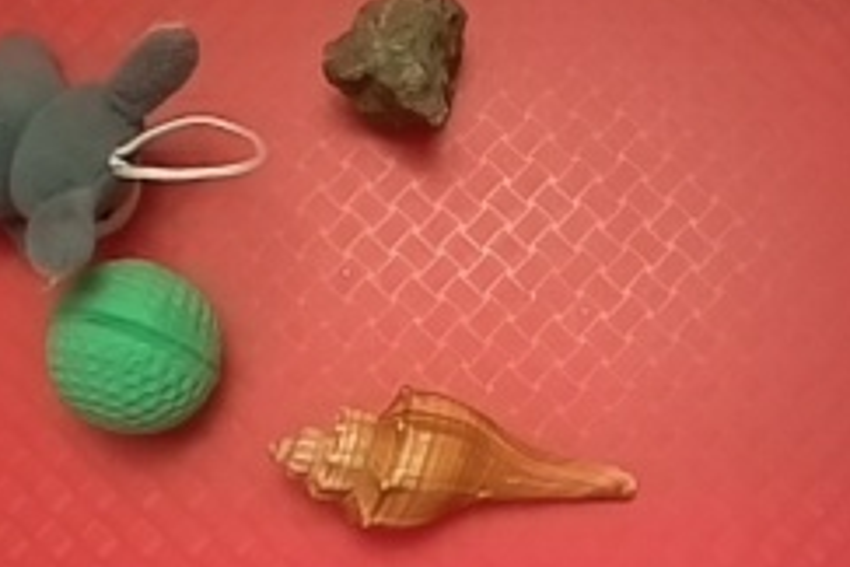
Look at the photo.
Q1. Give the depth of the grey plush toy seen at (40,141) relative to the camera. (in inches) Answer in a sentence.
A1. The camera sees the grey plush toy seen at (40,141) at a depth of 10.1 in.

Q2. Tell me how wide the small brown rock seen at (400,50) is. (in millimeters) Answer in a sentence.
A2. A gripper closing on the small brown rock seen at (400,50) needs an opening of about 35 mm.

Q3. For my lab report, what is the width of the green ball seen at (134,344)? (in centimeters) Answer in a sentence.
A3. Width-wise, the green ball seen at (134,344) comes in at 3.9 cm.

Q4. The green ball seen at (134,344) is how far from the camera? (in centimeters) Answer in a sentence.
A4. From the lens, the green ball seen at (134,344) is about 25.8 cm away.

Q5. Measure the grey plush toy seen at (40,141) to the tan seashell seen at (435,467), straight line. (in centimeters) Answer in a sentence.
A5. The grey plush toy seen at (40,141) and the tan seashell seen at (435,467) are 11.5 cm apart.

